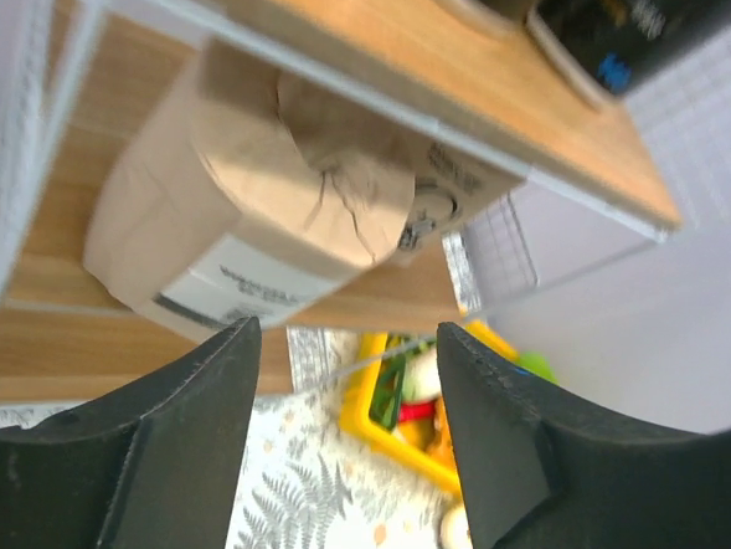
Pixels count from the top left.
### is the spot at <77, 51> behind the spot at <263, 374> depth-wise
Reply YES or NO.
NO

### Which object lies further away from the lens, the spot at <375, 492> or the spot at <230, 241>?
The spot at <375, 492> is the farther one.

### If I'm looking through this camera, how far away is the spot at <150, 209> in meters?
0.171m, roughly.

